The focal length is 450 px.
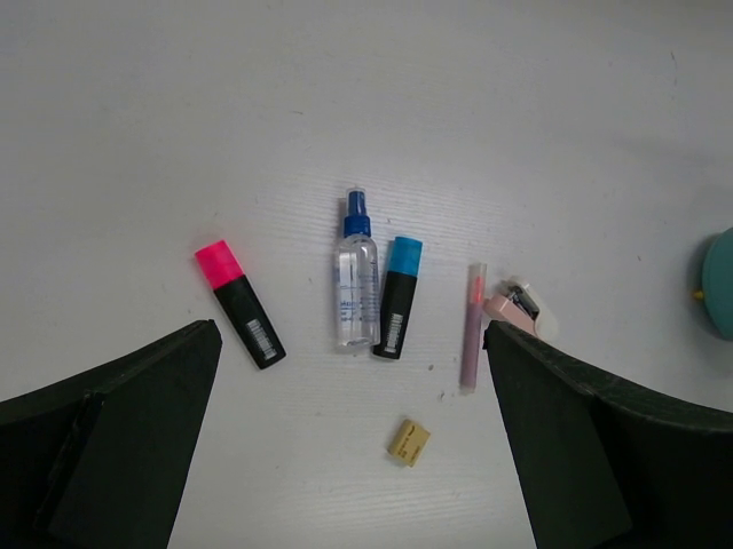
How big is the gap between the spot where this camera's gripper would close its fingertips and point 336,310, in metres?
0.23

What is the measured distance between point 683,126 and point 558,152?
18.6cm

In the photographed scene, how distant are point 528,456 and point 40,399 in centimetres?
10.9

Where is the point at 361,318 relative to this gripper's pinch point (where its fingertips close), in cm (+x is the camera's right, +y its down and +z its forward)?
(-0.1, 1.4, 21.8)

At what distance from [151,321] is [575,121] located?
0.46 meters

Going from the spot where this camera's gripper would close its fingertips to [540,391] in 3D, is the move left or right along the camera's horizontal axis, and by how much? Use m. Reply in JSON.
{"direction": "right", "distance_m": 0.046}

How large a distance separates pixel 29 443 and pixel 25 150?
0.35 metres

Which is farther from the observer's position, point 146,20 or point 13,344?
point 146,20

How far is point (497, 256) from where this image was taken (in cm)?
43.0

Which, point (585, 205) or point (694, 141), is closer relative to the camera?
point (585, 205)

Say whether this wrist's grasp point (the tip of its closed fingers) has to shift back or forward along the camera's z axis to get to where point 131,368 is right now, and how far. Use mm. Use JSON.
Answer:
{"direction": "back", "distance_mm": 50}

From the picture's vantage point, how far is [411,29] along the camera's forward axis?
43.1 centimetres

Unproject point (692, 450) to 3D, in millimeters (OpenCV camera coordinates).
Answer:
(41, 21, 56)

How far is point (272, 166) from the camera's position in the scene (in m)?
0.38

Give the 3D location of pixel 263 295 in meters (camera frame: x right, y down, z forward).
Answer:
(-0.086, 0.012, 0.365)

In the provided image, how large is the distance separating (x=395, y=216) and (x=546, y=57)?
254 millimetres

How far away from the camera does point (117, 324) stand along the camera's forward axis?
33.2 cm

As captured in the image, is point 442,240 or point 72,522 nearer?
point 72,522

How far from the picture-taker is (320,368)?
0.37 meters

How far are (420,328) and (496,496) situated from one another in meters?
0.17

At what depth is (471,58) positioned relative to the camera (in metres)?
0.45

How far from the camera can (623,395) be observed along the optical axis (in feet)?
0.27

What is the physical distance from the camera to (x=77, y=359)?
322 mm

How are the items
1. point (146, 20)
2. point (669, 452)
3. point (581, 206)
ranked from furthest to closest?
point (581, 206)
point (146, 20)
point (669, 452)

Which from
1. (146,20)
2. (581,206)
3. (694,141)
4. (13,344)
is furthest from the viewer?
(694,141)

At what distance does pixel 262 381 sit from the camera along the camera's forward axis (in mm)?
357

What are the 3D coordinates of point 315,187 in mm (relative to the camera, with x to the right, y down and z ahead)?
(-47, -81, 387)
